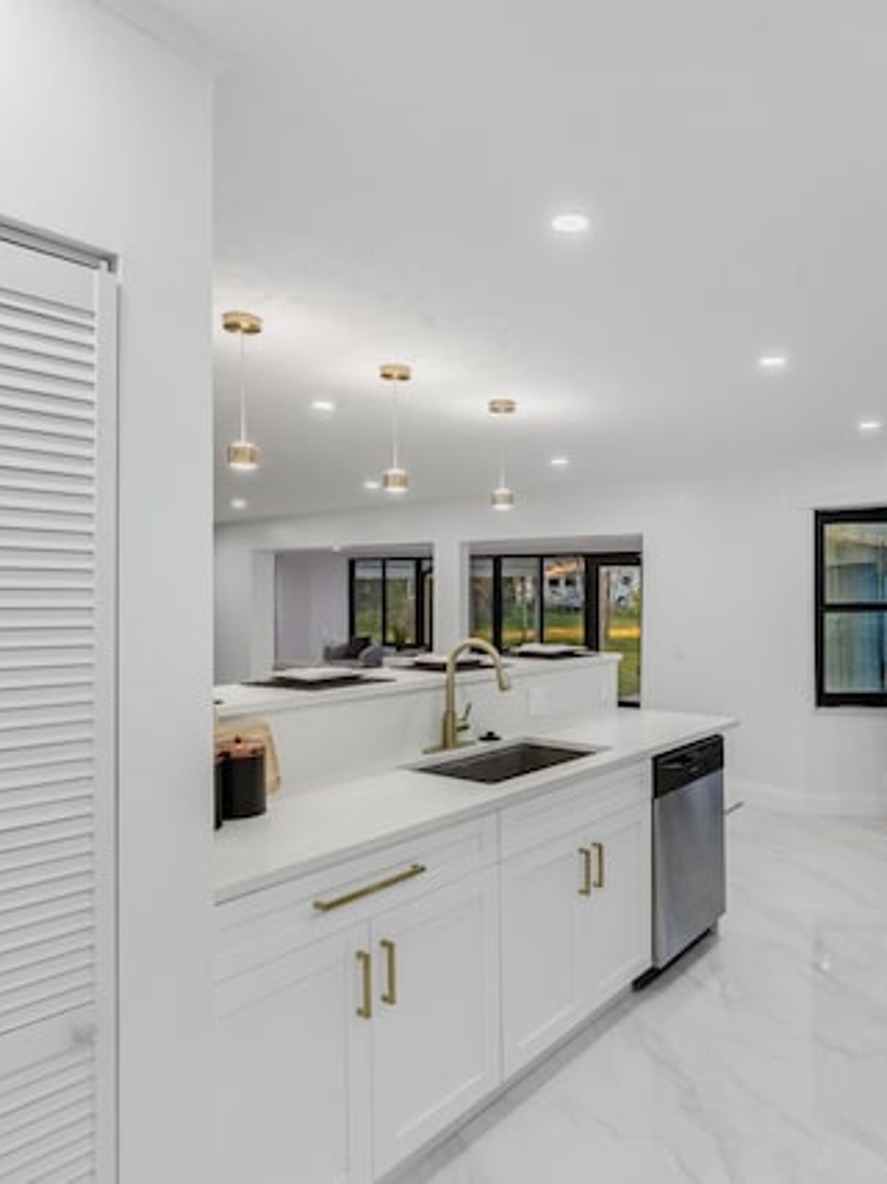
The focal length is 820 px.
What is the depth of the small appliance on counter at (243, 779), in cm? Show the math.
Opposite edges: (246, 720), (247, 819)
Actual span ≈ 24.9 cm
Span in pixels = sqrt((247 - 246)^2 + (819 - 720)^2) = 99 px
Distance = focal length * actual span / span in pixels = 820 * 24.9 / 99 = 206.2 cm
